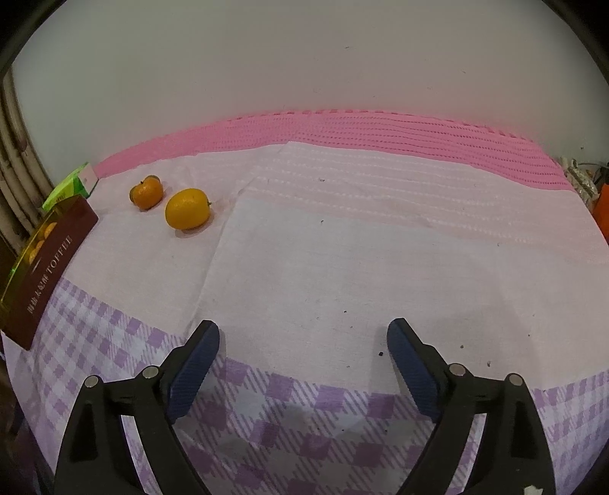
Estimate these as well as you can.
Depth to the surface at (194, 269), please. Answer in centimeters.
15.7
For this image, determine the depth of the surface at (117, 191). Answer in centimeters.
28.8
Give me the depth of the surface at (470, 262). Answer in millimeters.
131
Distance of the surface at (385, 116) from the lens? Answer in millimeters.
301
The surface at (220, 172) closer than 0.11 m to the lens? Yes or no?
no
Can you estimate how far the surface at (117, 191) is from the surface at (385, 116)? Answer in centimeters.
45.1
